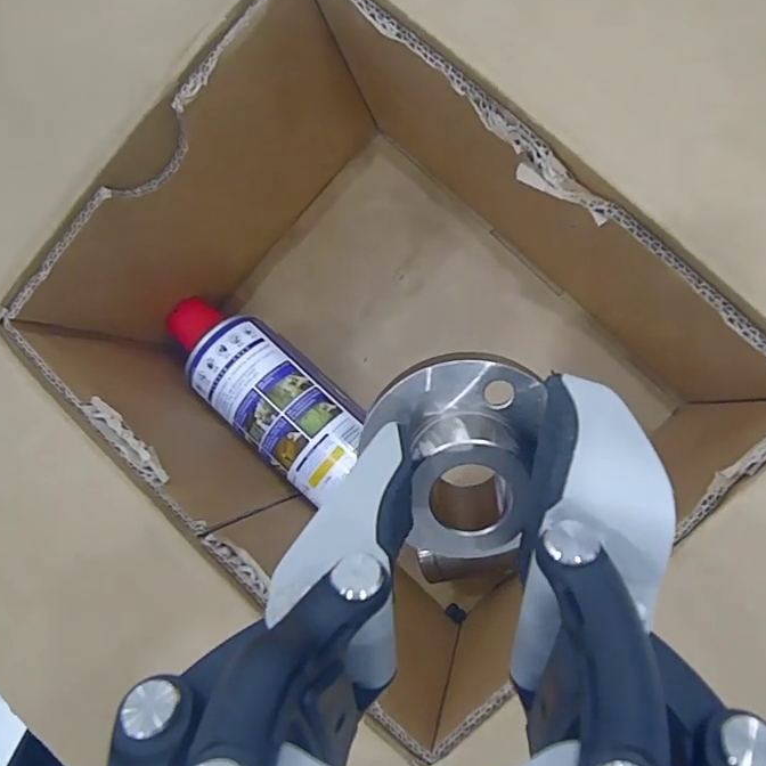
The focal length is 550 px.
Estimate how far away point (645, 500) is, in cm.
9.2
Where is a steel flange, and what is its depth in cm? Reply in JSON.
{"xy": [448, 402], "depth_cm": 13.5}
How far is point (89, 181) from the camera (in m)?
0.246
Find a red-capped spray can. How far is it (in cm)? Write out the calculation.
Position in the image: (268, 397)
Opposite edges: (229, 425), (297, 353)
Size in pixels = sqrt((297 - 229)^2 + (425 - 353)^2) = 99 px
True size ≈ 6.3 cm
Depth = focal length * true size / size in pixels = 550 * 6.3 / 99 = 35.0 cm
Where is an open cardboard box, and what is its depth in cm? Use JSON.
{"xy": [701, 222], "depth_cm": 21.0}
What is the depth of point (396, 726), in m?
0.240
